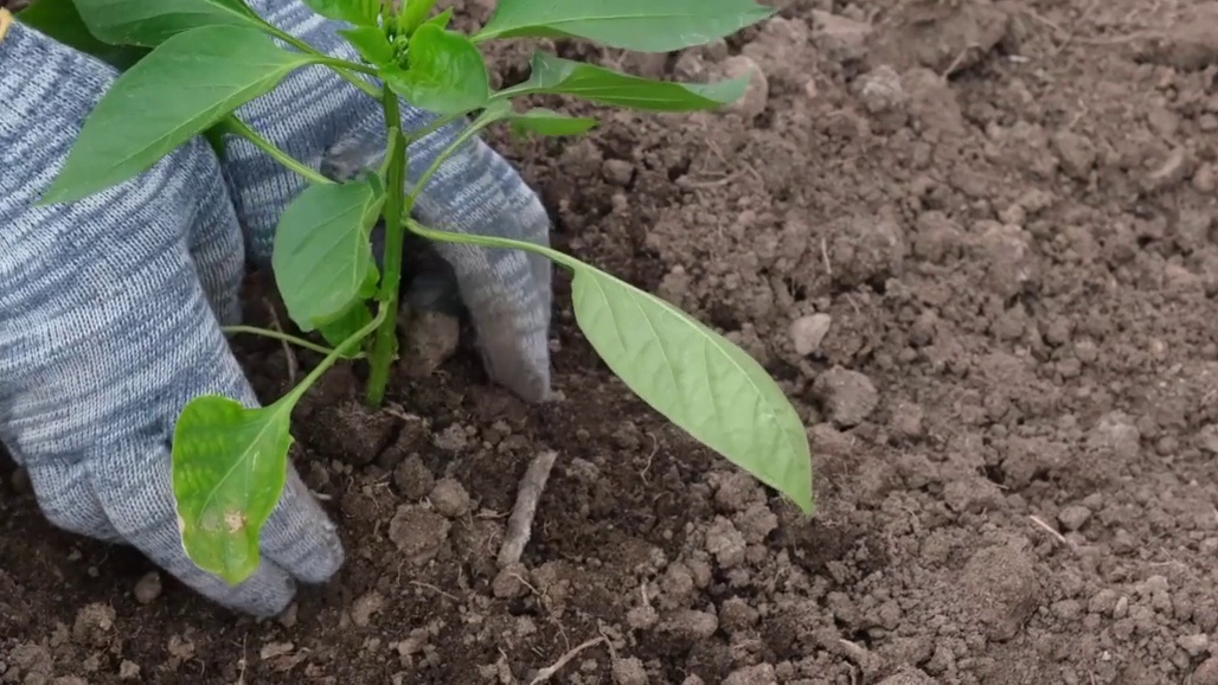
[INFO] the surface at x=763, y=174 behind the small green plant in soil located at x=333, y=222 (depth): 8in
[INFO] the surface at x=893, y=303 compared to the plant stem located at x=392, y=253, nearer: the plant stem located at x=392, y=253
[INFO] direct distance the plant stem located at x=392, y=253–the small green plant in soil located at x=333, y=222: 2in
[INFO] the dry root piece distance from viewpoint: 29in
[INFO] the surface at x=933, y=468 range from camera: 29in
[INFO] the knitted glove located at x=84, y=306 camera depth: 26in
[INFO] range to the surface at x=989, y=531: 29in
